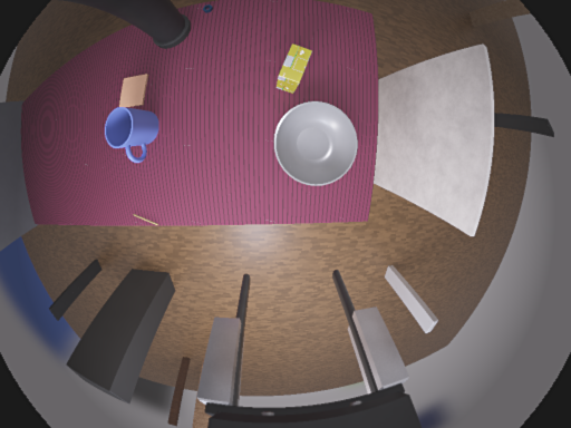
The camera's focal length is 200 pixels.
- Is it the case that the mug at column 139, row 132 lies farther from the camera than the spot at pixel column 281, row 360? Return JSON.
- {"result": false}
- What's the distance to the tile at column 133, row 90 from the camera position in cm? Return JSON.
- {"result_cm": 28.4}
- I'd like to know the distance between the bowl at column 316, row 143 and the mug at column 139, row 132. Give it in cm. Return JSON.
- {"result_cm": 34.4}
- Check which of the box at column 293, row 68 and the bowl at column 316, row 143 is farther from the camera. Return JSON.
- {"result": "bowl"}
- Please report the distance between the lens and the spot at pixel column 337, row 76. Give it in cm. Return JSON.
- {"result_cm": 33.0}
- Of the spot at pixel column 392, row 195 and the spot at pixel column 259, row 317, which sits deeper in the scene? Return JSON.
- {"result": "spot at pixel column 259, row 317"}
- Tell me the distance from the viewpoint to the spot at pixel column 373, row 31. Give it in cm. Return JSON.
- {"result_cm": 28.6}
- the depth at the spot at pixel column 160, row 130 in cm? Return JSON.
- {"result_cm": 33.5}
